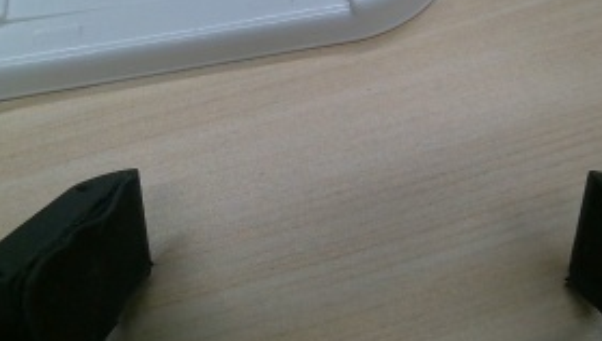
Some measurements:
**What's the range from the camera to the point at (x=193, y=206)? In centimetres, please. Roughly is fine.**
I'd say 11 cm.

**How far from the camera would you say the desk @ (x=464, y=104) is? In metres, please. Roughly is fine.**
Roughly 0.12 m from the viewpoint.

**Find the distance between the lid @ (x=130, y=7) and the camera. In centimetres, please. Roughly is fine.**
Estimated at 12 cm.

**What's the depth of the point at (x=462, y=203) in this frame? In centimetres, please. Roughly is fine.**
Approximately 11 cm.

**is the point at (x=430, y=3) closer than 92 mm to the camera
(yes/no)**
no

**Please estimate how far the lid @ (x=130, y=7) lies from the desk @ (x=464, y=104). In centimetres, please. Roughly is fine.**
The distance is about 9 cm.

